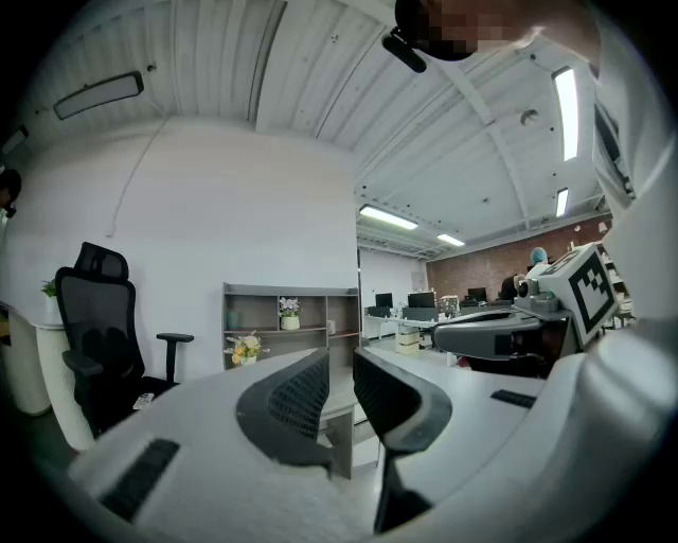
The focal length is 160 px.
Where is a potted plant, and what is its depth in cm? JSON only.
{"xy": [290, 308], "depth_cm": 87.7}
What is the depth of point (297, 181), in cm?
120.3
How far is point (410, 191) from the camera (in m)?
2.307
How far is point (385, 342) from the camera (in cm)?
377.3
